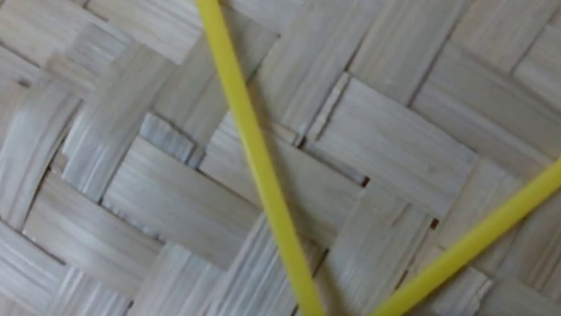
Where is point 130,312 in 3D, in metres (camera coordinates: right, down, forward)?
(-0.032, 0.033, 0.141)

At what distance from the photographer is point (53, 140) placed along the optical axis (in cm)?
14.7

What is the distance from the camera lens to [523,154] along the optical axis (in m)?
0.14

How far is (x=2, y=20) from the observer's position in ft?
0.51

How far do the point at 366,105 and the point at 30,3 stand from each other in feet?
0.26

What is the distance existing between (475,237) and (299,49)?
53 mm

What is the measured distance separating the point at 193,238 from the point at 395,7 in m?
0.06

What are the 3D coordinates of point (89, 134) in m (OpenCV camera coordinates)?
(-0.041, -0.005, 0.146)

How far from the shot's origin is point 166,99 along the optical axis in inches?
5.72

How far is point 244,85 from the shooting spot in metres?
0.14

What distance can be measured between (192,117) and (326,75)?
0.098 feet

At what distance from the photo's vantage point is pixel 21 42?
153 mm

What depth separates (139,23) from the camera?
5.83 inches

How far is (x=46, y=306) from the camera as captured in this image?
143mm

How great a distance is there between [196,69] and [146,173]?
0.02 meters

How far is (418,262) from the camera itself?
13.1cm

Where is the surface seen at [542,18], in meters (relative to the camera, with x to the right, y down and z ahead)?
(0.054, -0.029, 0.139)

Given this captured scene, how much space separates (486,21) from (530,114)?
0.83 inches
